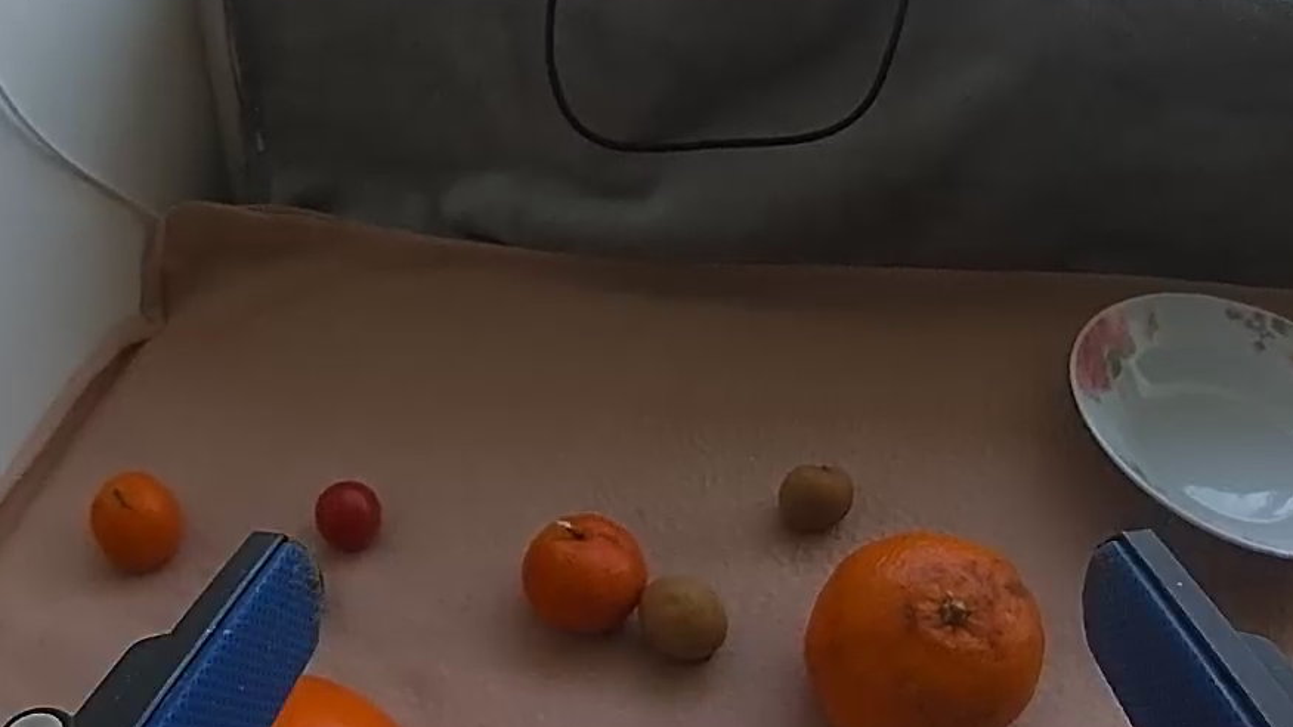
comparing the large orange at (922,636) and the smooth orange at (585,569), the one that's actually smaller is the smooth orange.
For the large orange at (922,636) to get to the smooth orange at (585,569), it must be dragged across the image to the left.
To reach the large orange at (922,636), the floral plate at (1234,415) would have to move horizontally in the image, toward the left.
